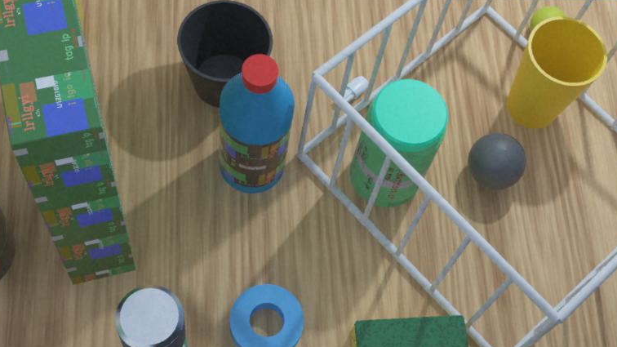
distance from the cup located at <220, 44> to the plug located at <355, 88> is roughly 14.6 centimetres
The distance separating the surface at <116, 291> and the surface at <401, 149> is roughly 29.4 centimetres.
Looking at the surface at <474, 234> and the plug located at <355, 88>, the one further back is the plug located at <355, 88>.
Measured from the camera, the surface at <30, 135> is 60.4 centimetres away.
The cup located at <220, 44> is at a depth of 96.6 centimetres.
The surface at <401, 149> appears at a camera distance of 81.3 centimetres.
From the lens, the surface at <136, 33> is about 98.5 centimetres away.
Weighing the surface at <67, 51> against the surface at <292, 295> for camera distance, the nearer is the surface at <67, 51>.
